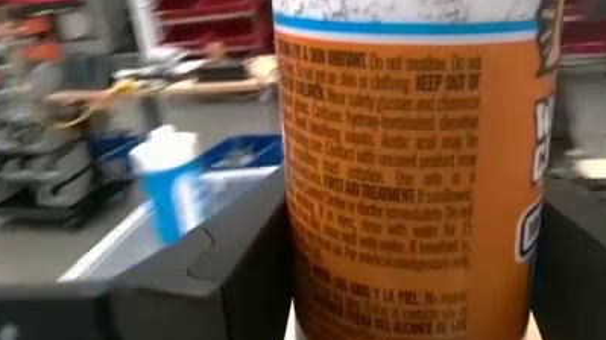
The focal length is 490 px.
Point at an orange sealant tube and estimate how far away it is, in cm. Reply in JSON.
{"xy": [416, 100], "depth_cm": 6.3}
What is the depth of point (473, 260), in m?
0.070
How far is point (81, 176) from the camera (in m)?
2.804
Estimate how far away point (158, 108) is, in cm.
277.7
